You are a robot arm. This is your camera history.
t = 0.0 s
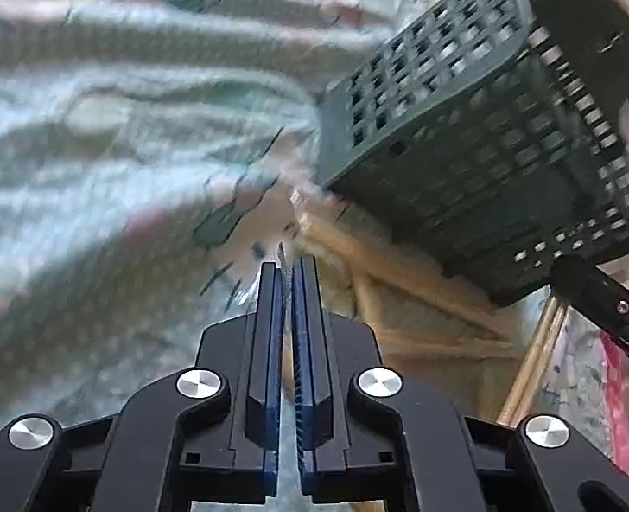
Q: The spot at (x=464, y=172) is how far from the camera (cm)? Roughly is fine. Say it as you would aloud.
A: Twenty-four centimetres
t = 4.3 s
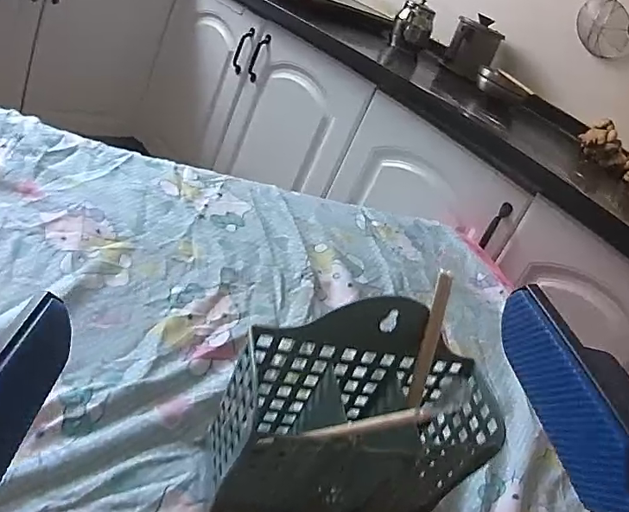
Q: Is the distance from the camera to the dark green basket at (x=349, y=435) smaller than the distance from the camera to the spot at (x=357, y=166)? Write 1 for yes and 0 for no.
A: 1
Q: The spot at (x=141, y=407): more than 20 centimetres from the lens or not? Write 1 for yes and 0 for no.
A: 1
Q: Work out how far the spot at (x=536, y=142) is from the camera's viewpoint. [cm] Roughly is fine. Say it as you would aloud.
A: Ninety-five centimetres
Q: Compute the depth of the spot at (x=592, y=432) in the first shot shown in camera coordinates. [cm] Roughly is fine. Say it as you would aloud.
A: Forty-one centimetres
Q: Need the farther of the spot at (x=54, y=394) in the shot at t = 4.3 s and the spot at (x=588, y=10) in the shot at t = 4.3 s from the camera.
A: The spot at (x=588, y=10) in the shot at t = 4.3 s
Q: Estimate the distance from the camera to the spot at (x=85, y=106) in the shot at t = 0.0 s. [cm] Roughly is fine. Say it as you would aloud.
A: Sixteen centimetres
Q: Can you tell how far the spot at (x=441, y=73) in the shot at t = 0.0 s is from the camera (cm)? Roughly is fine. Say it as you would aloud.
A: Twenty-one centimetres
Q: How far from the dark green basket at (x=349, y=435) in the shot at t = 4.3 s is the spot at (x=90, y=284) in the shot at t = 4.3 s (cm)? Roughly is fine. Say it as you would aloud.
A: Twenty-eight centimetres
